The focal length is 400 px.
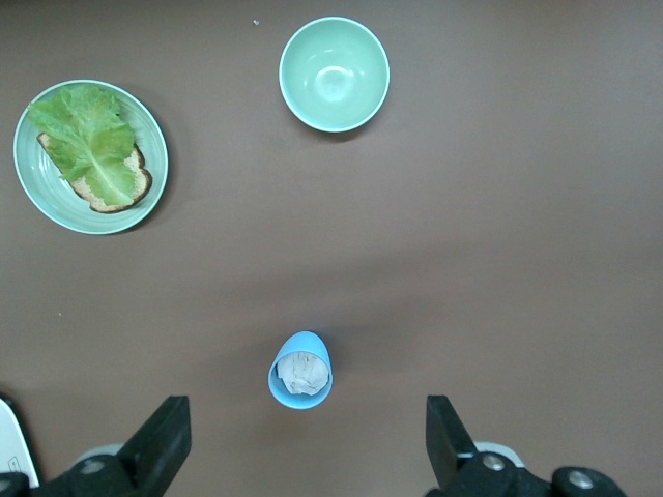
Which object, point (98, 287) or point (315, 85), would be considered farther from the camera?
point (98, 287)

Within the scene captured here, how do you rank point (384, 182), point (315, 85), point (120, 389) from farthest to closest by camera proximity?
point (120, 389) → point (384, 182) → point (315, 85)

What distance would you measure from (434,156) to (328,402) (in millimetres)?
392

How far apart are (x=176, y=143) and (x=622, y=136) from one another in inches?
24.36

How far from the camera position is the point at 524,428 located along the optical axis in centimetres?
62.0

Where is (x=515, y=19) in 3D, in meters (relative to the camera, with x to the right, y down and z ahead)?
(0.241, -0.313, 0.532)

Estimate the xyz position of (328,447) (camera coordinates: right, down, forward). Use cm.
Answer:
(-0.9, 30.2, 61.8)

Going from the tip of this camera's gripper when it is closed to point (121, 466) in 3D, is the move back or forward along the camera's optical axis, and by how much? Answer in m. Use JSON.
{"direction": "back", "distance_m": 0.057}

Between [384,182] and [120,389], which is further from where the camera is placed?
[120,389]

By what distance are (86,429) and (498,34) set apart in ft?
2.704

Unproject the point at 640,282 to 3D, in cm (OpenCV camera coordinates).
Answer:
(45.3, 4.3, 58.9)

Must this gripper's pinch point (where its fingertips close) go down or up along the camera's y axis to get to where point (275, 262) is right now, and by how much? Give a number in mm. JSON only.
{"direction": "up", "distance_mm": 49}

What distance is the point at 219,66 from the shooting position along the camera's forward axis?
0.534 meters

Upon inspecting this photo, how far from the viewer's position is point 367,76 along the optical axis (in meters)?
0.516

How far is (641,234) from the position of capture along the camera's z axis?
578 mm

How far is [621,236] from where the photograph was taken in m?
0.578

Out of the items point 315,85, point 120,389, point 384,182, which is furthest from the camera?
point 120,389

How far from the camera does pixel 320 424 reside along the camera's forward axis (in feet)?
2.009

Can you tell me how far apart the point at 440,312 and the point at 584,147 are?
0.307 m

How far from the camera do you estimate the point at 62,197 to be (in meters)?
0.543

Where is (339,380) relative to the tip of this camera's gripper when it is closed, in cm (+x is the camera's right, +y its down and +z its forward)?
(1.7, 13.0, 43.8)

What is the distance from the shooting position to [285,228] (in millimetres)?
567

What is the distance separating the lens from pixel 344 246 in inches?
22.53

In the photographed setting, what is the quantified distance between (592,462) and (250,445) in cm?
54.0

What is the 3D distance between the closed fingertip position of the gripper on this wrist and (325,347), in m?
0.409

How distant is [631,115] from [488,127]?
201 mm
